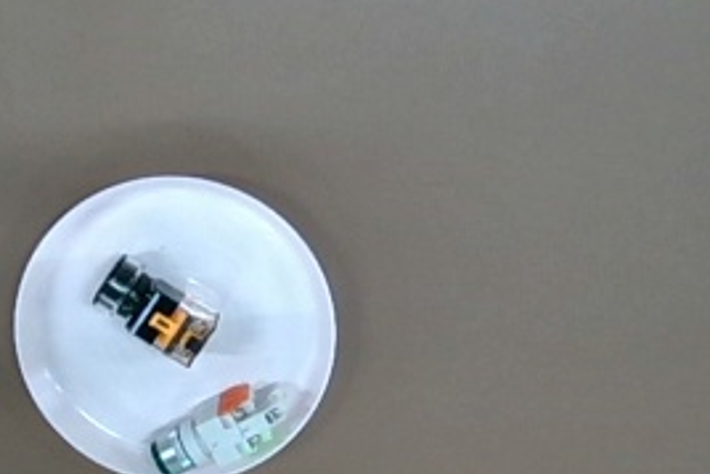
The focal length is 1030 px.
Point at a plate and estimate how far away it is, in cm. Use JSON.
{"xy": [200, 234], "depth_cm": 58.7}
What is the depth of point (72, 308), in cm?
59.9
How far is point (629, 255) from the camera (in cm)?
59.7
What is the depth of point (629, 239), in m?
0.594
